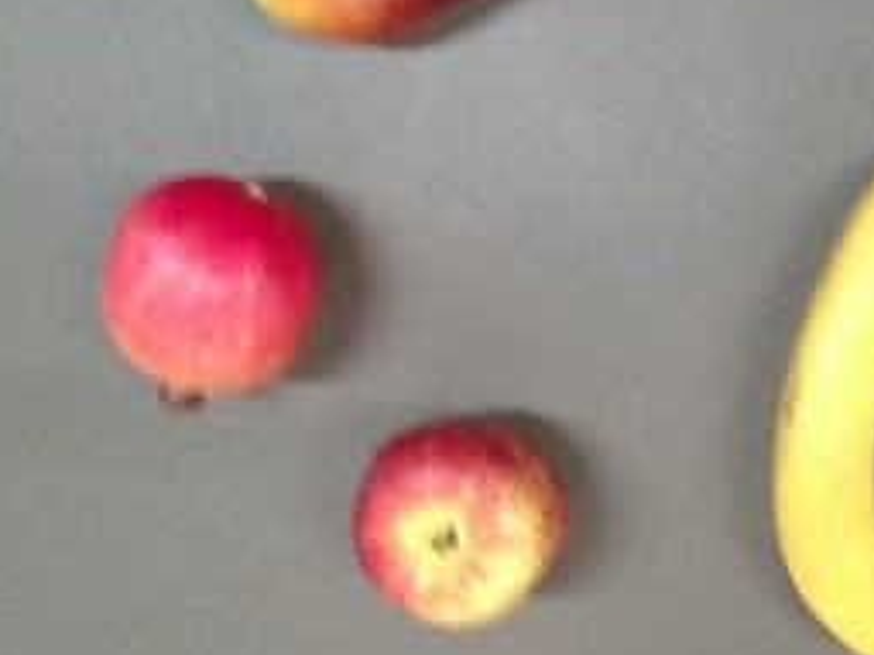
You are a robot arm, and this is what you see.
Would a robot that believes the banana is further right than the red-yellow apple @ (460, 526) in this view be mistaken? no
After an up-down flip of the picture, where would the banana sit relative to the red-yellow apple: left or right? right
